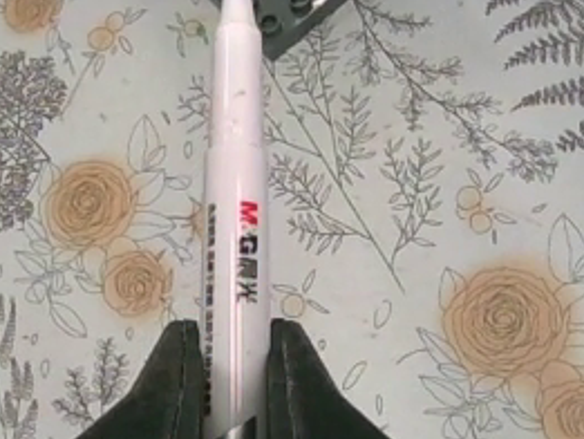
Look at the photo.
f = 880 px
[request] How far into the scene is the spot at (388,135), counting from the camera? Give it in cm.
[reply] 34.7
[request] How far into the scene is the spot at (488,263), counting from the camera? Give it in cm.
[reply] 32.3
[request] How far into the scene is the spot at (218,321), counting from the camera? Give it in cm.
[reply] 12.3
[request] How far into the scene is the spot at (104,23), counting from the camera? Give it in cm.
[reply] 39.0
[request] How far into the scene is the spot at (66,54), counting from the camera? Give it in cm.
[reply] 38.8
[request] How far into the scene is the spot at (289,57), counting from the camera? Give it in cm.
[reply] 36.6
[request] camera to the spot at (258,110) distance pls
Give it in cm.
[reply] 13.5
